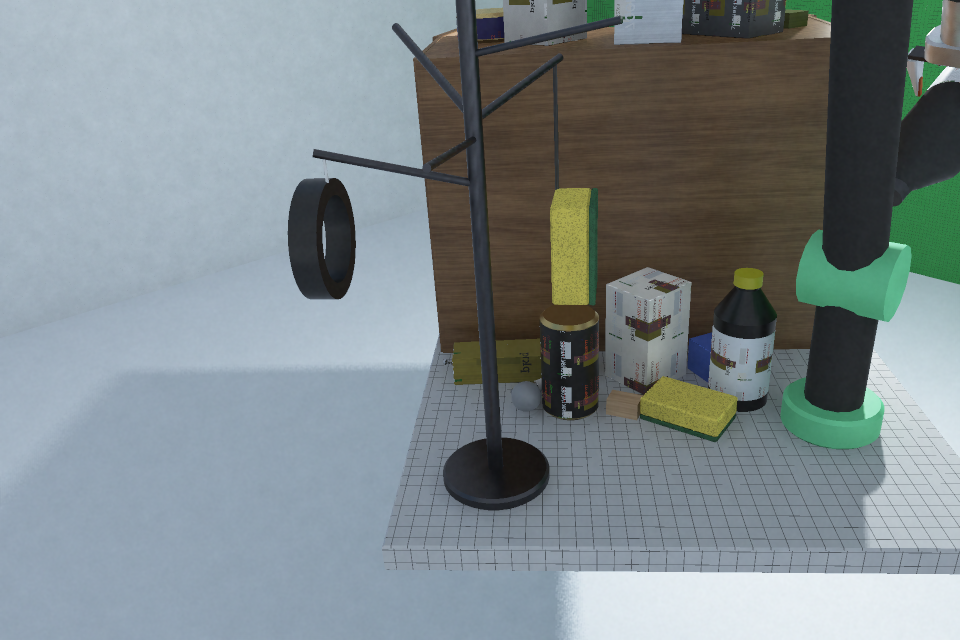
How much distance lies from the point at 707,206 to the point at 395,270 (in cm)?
299.8

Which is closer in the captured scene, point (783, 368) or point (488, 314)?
point (488, 314)

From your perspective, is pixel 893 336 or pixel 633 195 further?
pixel 893 336

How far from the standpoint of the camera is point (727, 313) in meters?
0.85

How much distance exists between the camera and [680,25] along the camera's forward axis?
0.87m

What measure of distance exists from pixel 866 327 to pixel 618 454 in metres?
0.28

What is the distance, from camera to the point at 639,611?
6.024 ft

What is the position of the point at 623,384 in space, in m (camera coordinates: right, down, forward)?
(0.176, 0.079, 0.956)

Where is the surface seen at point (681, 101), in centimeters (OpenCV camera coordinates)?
(22.9, -24.9, 88.7)

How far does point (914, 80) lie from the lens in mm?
950

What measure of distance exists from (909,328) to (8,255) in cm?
370.7

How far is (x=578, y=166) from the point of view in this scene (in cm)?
93.0

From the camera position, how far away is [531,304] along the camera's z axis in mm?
1016

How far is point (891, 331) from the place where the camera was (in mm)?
2980

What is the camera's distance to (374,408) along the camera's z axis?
8.908 feet

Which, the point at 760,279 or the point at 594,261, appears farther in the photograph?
the point at 760,279

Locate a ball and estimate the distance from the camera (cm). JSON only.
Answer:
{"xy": [526, 396], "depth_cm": 89.7}

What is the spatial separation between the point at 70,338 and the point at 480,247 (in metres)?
3.23
